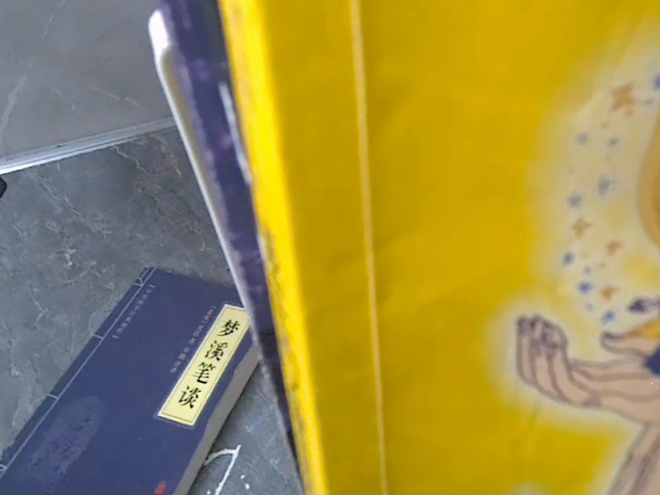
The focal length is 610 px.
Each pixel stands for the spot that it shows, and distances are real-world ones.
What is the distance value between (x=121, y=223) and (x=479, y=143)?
58.2 centimetres

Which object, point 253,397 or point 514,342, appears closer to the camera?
point 514,342

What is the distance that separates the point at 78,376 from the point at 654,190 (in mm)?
500

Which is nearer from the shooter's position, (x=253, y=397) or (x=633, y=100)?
(x=633, y=100)

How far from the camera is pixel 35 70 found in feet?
2.263

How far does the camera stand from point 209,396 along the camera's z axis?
46.6 cm

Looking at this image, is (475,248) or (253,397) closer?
(475,248)

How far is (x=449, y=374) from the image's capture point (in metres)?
0.070

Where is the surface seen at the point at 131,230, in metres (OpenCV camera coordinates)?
(-0.171, -0.016, 0.597)

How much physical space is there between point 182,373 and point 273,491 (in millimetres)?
108

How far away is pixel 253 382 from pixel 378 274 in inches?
17.11

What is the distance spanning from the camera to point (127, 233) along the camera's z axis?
59.6 centimetres

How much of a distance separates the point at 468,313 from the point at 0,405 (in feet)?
1.686

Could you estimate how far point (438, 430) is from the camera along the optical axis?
73 millimetres

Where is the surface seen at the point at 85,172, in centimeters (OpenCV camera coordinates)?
(-23.1, -7.1, 65.3)

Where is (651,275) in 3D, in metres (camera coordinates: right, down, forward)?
(0.035, 0.003, 0.063)

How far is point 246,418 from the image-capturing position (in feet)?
1.541

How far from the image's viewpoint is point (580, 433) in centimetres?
7.1

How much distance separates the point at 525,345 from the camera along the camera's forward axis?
0.068 metres

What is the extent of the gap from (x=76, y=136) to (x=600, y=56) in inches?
30.25

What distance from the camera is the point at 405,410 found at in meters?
0.073
